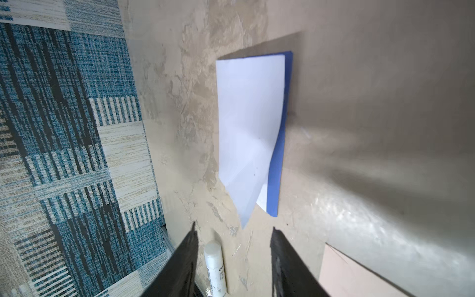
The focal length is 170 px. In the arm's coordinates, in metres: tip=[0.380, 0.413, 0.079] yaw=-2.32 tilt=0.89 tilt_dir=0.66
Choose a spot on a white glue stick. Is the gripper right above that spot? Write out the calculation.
White glue stick: pixel (215, 265)
Spot straight below the gripper: (293, 197)
Error right in the picture ~ -0.095 m
Error up in the picture ~ -0.153 m
Picture right, in the arm's axes = (cos(yaw), sin(yaw)) = (cos(-2.32), sin(-2.32)) = (-0.681, -0.732)
Picture up, in the arm's axes = (-sin(yaw), cos(yaw)) = (0.732, -0.681)
Move = error right * picture right + error up * picture up = -0.095 * (-0.681, -0.732) + (-0.153) * (0.732, -0.681) = (-0.047, 0.174) m
Target = tip + move = (0.380, 0.413) + (-0.047, 0.174) = (0.333, 0.587) m
Distance to move = sqrt((-0.047)**2 + 0.174**2) = 0.180 m
Lined up (within 0.02 m)? 0.180 >= 0.02, so no
